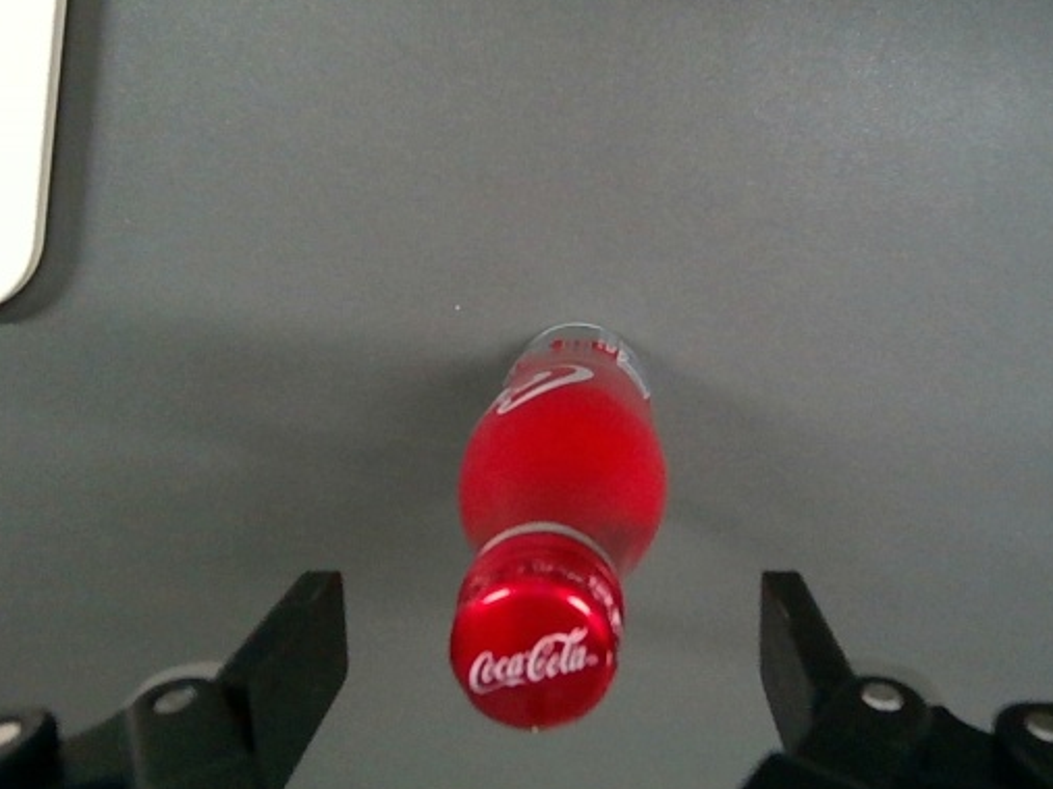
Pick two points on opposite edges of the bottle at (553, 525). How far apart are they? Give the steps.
Physical size ≈ 4.3 cm
Edges: (463, 521), (654, 531)
Size in pixels = √((654 − 463)² + (531 − 521)²) = 191 px
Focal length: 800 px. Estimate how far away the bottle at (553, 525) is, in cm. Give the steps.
Depth = focal length × physical size / size in pixels = 800 × 4.3 / 191 = 18.0 cm
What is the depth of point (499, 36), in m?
0.289
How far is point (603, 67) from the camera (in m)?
0.291
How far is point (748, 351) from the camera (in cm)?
30.6
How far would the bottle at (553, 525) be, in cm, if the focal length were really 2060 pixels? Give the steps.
Depth = focal length × physical size / size in pixels = 2060 × 4.3 / 191 = 46.4 cm
